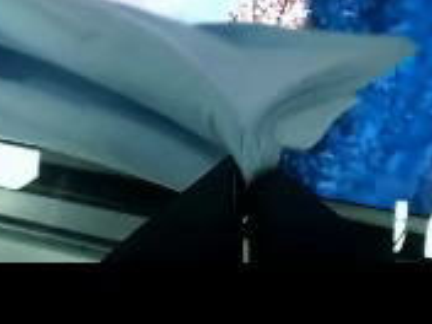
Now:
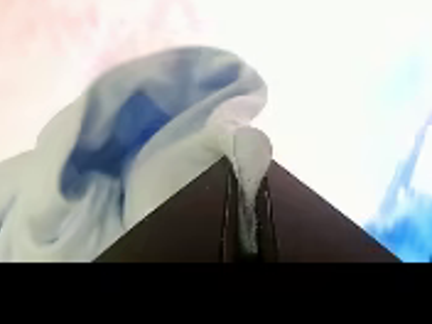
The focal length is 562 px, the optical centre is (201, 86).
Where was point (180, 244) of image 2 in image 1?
on the gripper
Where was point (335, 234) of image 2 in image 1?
on the gripper
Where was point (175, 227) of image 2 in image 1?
on the gripper
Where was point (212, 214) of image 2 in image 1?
on the gripper
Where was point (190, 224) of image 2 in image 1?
on the gripper
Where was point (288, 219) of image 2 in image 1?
on the gripper
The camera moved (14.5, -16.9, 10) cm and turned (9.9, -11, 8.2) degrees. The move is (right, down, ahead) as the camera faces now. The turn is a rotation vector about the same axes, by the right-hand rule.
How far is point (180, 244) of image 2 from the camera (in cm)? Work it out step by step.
Match in image 1: it moves with the camera, so can't triangulate
Depth by eye ~ 10.7 cm
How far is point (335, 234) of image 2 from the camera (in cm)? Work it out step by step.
Match in image 1: it moves with the camera, so can't triangulate
Depth by eye ~ 11.1 cm
